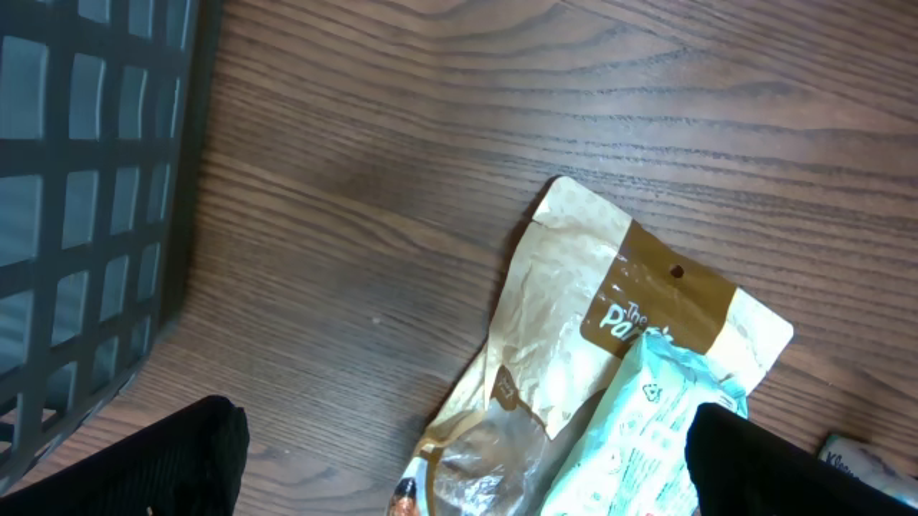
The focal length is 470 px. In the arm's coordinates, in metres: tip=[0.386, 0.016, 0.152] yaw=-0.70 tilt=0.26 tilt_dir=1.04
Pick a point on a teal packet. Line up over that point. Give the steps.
Teal packet: pixel (623, 475)
Going straight down, the gripper lands at: (472, 265)
Offset right in the picture ≈ 0.072 m
Offset up in the picture ≈ -0.087 m
Picture right, in the arm's axes = (cos(yaw), sin(yaw)) = (cos(-0.70), sin(-0.70)) = (0.765, -0.644)
Picture up, in the arm's axes = (-sin(yaw), cos(yaw)) = (0.644, 0.765)
Move = offset right · picture right + offset up · picture up = 0.072 · (0.765, -0.644) + (-0.087) · (0.644, 0.765) = (-0.001, -0.113) m
Goal = tip + move = (0.386, 0.016) + (-0.001, -0.113) = (0.385, -0.097) m
Length of the move = √((-0.001)² + (-0.113)²) = 0.113 m
Lined up before the move (within 0.02 m)? 0.113 ≥ 0.02, so no
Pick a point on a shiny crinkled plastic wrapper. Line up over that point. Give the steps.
Shiny crinkled plastic wrapper: pixel (600, 285)
Going straight down, the gripper lands at: (472, 265)
Offset right in the picture ≈ 0.061 m
Offset up in the picture ≈ -0.003 m
Picture right, in the arm's axes = (cos(yaw), sin(yaw)) = (cos(-0.70), sin(-0.70)) = (0.765, -0.644)
Picture up, in the arm's axes = (-sin(yaw), cos(yaw)) = (0.644, 0.765)
Move = offset right · picture right + offset up · picture up = 0.061 · (0.765, -0.644) + (-0.003) · (0.644, 0.765) = (0.045, -0.042) m
Goal = tip + move = (0.386, 0.016) + (0.045, -0.042) = (0.431, -0.026) m
Length of the move = √(0.045² + (-0.042)²) = 0.062 m
Lined up before the move (within 0.02 m)? 0.062 ≥ 0.02, so no
